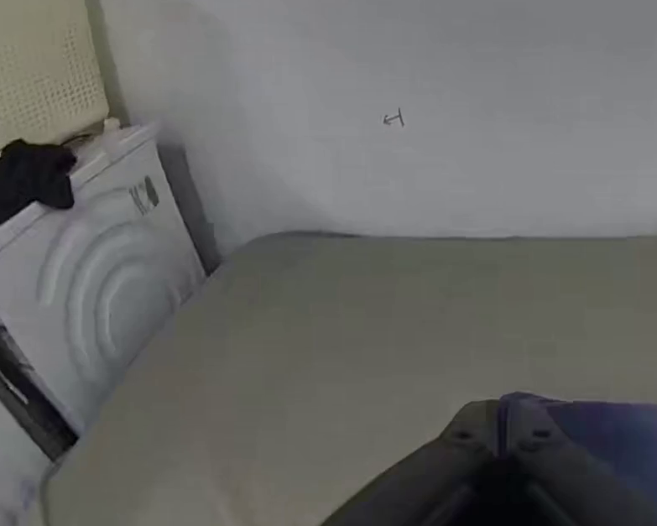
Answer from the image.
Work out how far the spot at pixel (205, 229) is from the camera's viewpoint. 144 cm or so.
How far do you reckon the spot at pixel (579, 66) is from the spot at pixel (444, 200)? About 42 cm.
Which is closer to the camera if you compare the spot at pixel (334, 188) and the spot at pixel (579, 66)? The spot at pixel (579, 66) is the nearer one.
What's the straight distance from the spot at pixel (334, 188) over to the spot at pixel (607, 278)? roughly 67 cm
